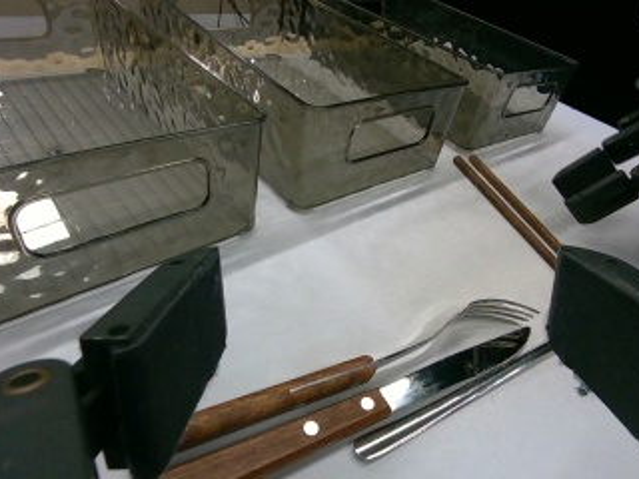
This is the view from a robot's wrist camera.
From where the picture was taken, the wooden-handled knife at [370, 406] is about 0.186 m away.
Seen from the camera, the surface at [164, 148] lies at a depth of 0.198 m.
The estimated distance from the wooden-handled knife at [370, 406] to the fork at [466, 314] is 0.090 m.
